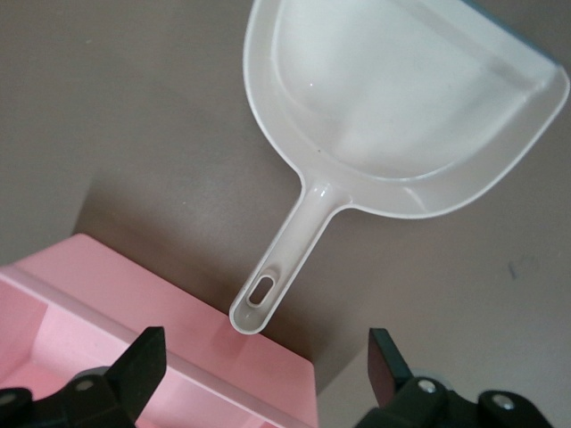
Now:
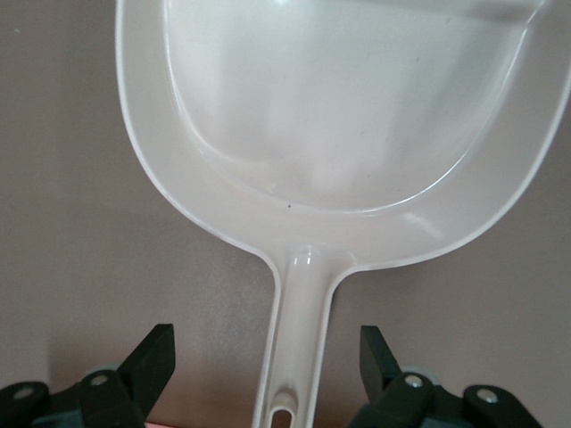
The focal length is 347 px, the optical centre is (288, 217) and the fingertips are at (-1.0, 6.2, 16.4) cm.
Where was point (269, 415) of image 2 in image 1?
[259, 278]
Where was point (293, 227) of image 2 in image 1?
[316, 166]
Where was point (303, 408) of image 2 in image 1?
[283, 281]
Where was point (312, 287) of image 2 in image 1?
[320, 208]
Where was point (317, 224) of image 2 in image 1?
[333, 170]
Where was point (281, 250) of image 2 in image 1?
[310, 177]
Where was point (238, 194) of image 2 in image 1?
[286, 127]
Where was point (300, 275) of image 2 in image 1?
[314, 199]
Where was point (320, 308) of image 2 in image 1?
[320, 224]
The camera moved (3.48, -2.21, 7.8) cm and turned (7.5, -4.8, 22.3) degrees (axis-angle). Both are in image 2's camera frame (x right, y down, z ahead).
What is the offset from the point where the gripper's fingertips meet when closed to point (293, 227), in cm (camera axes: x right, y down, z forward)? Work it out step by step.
In image 1: (316, 166)
Lens distortion: small
Corrected for the turn = (316, 166) rotated by (-7.5, 4.8, -22.3) degrees = (332, 198)
Parallax in x = 332 − 293 = 39 px
Pixels from centre = 332 − 288 = 44 px
Depth = (focal length × move right − pixels from centre × move ahead) ÷ parallax = (347 × 3.48 − 44 × 7.8) ÷ 39 = (1207.56 − 343.2) ÷ 39 = 864.36 ÷ 39 = 22.2 cm
Right of the camera = (x − centre x) × depth ÷ focal length = (293 − 288) × 22.2 ÷ 347 = 0.3 cm
Down from the camera = (y − centre y) × depth ÷ focal length = (227 − 217) × 22.2 ÷ 347 = 0.6 cm
From the fingertips = (right, down, depth) − fingertips = (0.3, 0.6, 22.2) − (-1.0, 6.2, 16.4) = (1.3, -5.6, 5.8) cm
Between the fingers? no
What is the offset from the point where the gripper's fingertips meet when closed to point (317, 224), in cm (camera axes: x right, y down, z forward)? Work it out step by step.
In image 1: (333, 170)
Lens distortion: small
Corrected for the turn = (333, 170) rotated by (-7.5, 4.8, -22.3) degrees = (349, 195)
Parallax in x = 349 − 317 = 32 px
Pixels from centre = 349 − 288 = 61 px
Depth = (focal length × move right − pixels from centre × move ahead) ÷ parallax = (347 × 3.48 − 61 × 7.8) ÷ 32 = (1207.56 − 475.8) ÷ 32 = 731.76 ÷ 32 = 22.9 cm
Right of the camera = (x − centre x) × depth ÷ focal length = (317 − 288) × 22.9 ÷ 347 = 1.9 cm
Down from the camera = (y − centre y) × depth ÷ focal length = (224 − 217) × 22.9 ÷ 347 = 0.5 cm
From the fingertips = (right, down, depth) − fingertips = (1.9, 0.5, 22.9) − (-1.0, 6.2, 16.4) = (2.9, -5.7, 6.5) cm
Between the fingers? no
